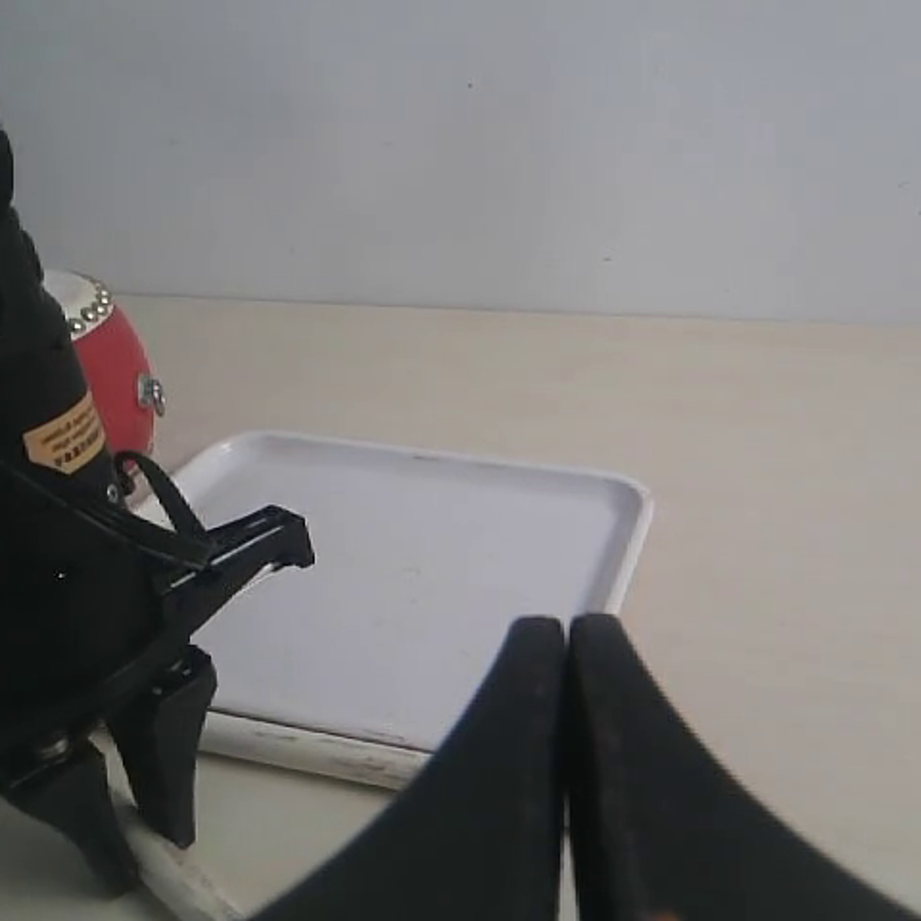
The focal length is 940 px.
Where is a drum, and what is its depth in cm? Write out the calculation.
Location: (127, 394)
Edge pixels: (79, 276), (149, 450)
Size in the image = √((149 - 79)² + (450 - 276)²) = 188 px
Real size ≈ 9.8 cm
Depth = focal length · real size / size in the image = 940 · 9.8 / 188 = 49.0 cm
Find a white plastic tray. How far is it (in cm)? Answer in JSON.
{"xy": [365, 651], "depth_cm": 39.8}
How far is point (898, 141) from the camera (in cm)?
58.7
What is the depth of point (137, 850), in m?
0.320
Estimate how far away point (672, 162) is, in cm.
62.1
